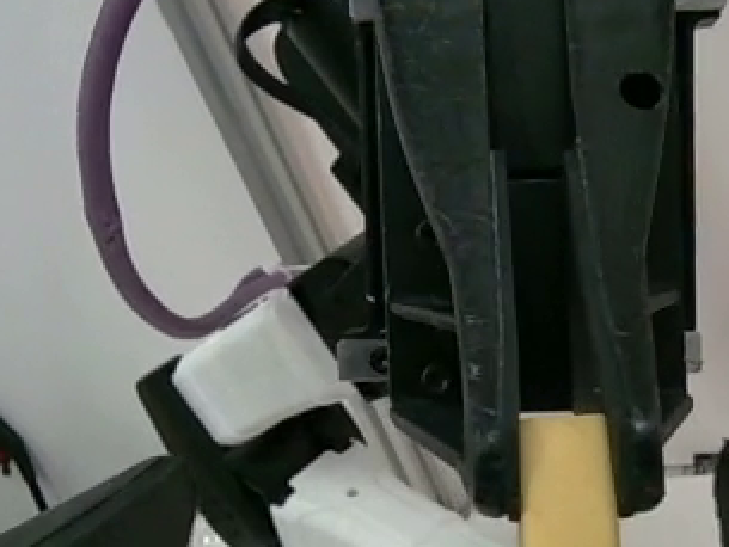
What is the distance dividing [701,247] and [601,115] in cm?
50.4

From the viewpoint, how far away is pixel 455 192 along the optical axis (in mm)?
160

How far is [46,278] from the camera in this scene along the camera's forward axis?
97.1cm

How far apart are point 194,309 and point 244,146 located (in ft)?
0.896

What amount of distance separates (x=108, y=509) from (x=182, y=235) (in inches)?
29.91

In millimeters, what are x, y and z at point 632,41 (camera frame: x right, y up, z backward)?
(48, 42, -169)

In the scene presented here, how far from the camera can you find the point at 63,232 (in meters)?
0.932

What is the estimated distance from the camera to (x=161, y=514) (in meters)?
0.135

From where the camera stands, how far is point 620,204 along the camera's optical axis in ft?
0.492

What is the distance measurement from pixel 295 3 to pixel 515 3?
0.124 meters

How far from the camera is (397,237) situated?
0.660ft

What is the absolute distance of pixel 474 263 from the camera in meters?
0.151

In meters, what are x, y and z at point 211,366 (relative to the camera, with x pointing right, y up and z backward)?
(-0.075, -0.047, -0.482)

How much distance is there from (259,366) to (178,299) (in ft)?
1.554

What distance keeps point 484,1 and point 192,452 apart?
0.384 meters

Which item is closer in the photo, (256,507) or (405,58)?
(405,58)

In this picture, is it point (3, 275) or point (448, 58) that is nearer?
point (448, 58)

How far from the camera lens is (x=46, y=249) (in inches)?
37.48

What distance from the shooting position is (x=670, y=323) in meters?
0.186

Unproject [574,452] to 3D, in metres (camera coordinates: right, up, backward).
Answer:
(0.029, -0.025, -0.128)

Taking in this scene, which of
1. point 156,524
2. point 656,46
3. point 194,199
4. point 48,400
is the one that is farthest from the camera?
point 48,400

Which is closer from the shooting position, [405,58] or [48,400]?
[405,58]

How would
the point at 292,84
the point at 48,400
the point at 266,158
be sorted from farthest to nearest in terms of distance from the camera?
the point at 48,400
the point at 266,158
the point at 292,84
